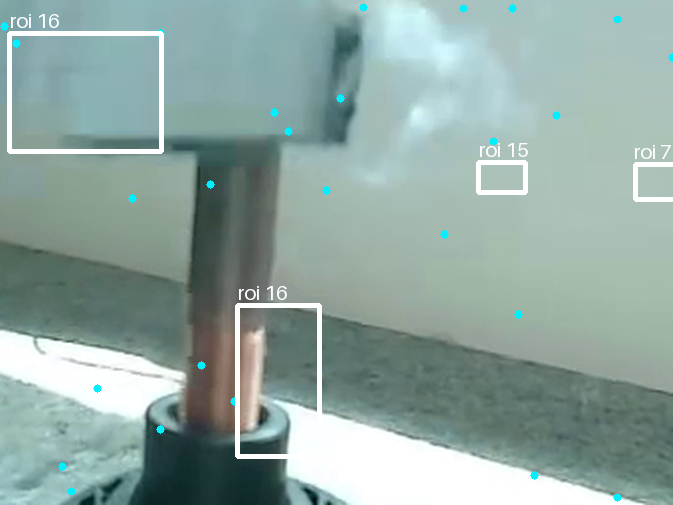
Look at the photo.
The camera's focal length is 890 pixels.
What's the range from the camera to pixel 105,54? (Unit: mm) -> Looks like 67 millimetres.
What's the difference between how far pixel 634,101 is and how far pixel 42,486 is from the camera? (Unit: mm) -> 73 millimetres more distance.
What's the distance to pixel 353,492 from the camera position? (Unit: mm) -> It's 382 millimetres away.
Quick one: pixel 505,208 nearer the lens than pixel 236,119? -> nope
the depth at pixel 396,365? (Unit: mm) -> 498 millimetres, roughly.
